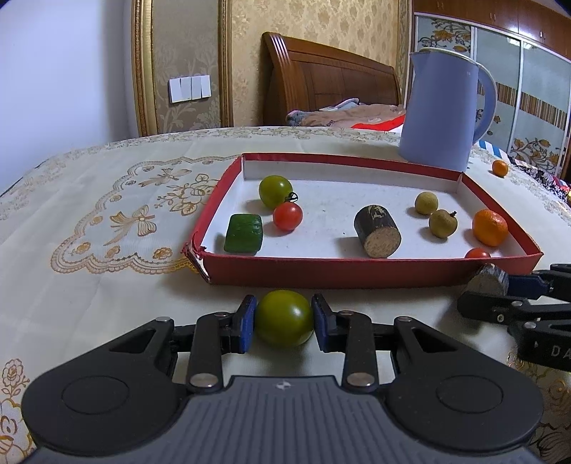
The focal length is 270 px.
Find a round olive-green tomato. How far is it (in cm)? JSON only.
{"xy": [284, 314], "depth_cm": 13.0}
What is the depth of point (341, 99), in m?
1.477
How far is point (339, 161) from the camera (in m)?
0.324
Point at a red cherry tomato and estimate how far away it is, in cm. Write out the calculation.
Position in the image: (288, 215)
Endpoints: (276, 226), (298, 205)
Size in pixels = sqrt((298 - 276)**2 + (226 - 205)**2) = 30 px
Real size ~ 2.7 cm
Distance = focal length * real size / size in pixels = 270 * 2.7 / 30 = 24.3 cm
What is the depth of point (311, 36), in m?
1.221
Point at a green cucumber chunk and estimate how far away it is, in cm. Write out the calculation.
Position in the image: (244, 234)
Endpoints: (226, 232), (262, 233)
Size in pixels = sqrt((262 - 226)**2 + (233 - 232)**2) = 36 px
Real size ~ 2.8 cm
Distance = focal length * real size / size in pixels = 270 * 2.8 / 36 = 21.0 cm
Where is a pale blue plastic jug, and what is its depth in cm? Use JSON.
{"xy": [439, 136], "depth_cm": 39.5}
